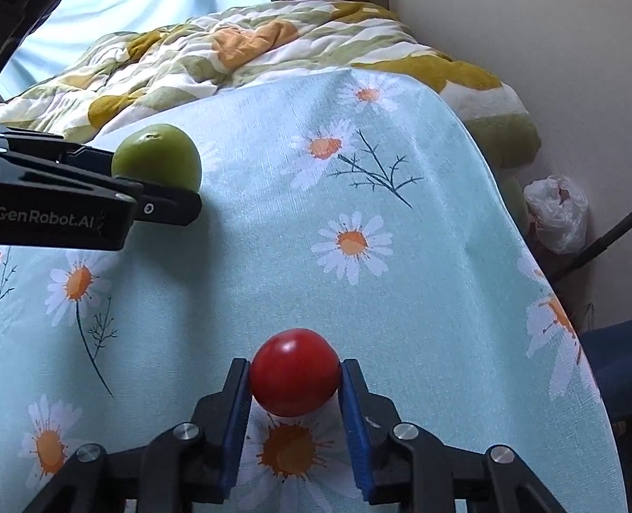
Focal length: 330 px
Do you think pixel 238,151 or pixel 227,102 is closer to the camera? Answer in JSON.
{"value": "pixel 238,151"}
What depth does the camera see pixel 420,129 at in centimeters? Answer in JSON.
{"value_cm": 19.9}
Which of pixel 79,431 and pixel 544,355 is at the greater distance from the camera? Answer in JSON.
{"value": "pixel 79,431"}
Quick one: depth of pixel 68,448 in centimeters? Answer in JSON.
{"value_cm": 11.1}
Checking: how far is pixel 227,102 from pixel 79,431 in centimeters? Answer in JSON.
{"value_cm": 25.2}
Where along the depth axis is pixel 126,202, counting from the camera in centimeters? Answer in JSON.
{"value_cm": 9.2}
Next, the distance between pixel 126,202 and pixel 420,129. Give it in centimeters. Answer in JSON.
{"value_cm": 18.0}
